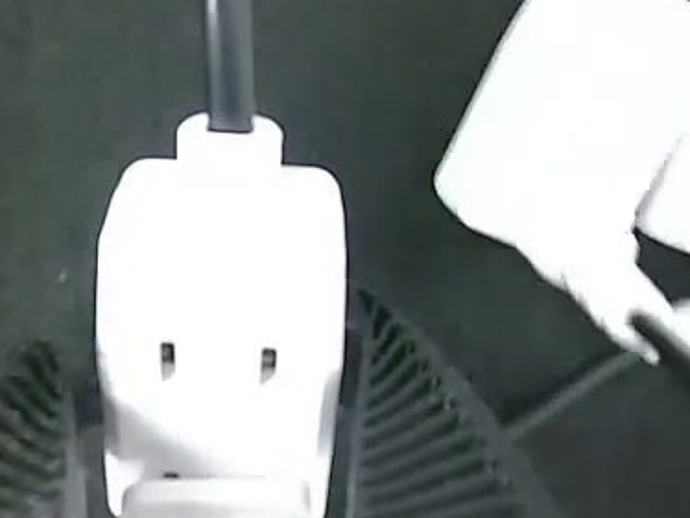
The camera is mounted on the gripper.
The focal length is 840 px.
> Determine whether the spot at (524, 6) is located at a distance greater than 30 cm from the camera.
no
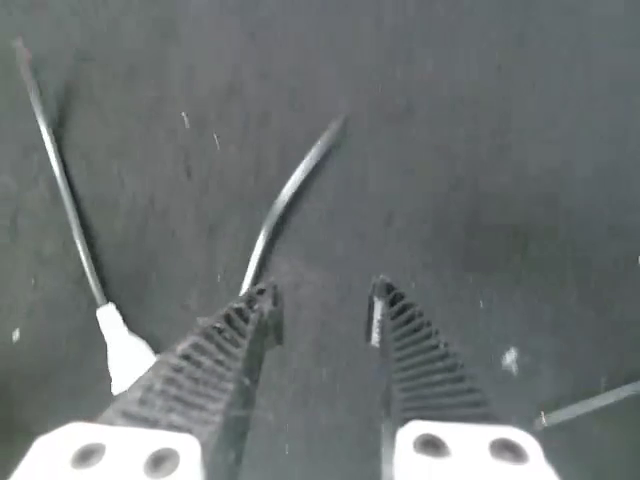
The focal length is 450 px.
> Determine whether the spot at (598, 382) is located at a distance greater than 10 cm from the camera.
yes
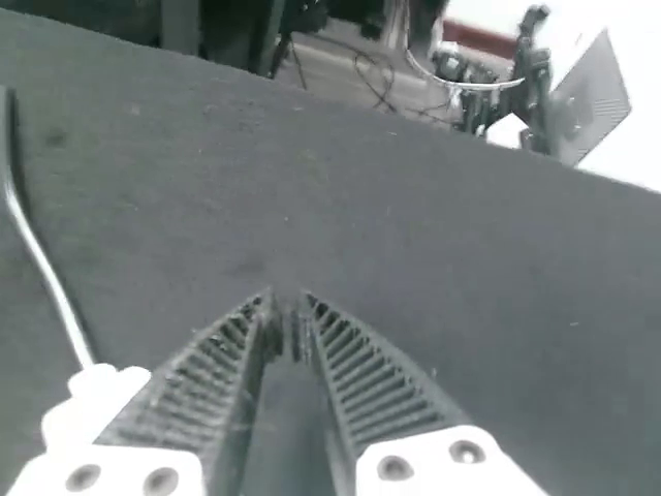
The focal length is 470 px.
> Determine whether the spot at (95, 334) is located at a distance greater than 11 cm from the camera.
yes
